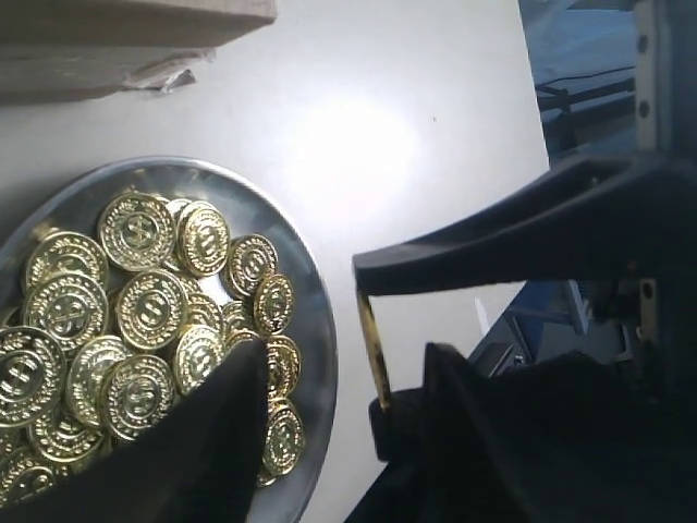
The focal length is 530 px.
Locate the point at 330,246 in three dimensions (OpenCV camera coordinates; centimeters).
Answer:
(-1.1, 0.6, 36.0)

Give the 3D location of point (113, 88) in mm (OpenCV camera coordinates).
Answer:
(-98, -62, 227)

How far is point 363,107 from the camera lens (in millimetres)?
413

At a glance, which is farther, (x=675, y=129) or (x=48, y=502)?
(x=675, y=129)

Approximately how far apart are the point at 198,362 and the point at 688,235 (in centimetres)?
20.6

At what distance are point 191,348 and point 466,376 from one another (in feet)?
0.604

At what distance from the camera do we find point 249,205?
29.2cm

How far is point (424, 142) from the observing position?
0.490 m

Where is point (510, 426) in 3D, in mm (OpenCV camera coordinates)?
(25, 29, 83)

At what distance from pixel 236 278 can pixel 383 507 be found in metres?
0.211

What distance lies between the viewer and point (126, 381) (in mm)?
226

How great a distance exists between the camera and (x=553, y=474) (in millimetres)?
70

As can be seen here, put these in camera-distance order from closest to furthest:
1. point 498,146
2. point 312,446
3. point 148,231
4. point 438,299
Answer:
point 148,231
point 312,446
point 438,299
point 498,146

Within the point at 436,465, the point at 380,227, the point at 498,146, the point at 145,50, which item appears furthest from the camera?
the point at 498,146

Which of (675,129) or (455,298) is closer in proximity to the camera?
(675,129)

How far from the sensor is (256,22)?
0.174 m

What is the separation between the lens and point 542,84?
1712 millimetres

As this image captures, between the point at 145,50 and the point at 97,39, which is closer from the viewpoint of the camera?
the point at 97,39

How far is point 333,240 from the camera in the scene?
1.193ft

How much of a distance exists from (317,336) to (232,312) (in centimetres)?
6.5

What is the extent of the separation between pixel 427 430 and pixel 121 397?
159 mm

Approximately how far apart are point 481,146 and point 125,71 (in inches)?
18.71

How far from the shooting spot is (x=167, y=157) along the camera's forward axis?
0.252m
